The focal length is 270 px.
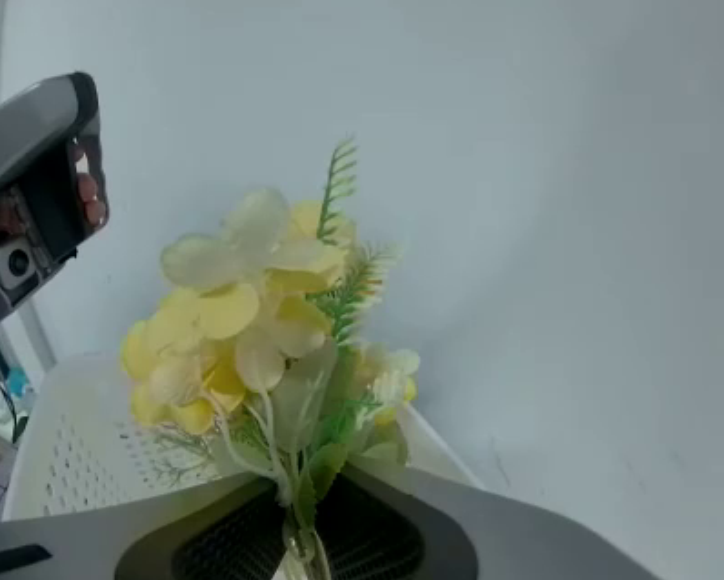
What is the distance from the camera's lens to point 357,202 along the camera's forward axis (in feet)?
1.311

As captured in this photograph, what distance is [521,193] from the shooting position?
1.127 feet

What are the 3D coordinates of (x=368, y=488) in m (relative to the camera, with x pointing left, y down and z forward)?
(-0.004, 0.057, 0.069)

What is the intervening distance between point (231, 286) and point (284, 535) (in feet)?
0.323

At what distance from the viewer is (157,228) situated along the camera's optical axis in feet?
1.236

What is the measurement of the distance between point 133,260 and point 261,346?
475 mm

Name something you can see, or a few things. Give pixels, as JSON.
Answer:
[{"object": "flowers", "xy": [255, 317]}, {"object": "basket", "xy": [86, 453]}]

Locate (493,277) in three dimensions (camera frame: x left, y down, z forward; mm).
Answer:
(-178, -20, 369)

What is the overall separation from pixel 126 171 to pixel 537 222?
603 mm

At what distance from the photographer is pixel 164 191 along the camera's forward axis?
1.180 feet

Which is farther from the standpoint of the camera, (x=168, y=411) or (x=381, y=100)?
(x=381, y=100)

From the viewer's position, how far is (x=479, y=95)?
36.2 centimetres

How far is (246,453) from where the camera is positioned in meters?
0.082

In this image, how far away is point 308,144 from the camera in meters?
0.370

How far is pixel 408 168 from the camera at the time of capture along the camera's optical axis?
39.6 centimetres

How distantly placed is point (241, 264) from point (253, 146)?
355mm

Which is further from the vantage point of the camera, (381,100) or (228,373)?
(381,100)
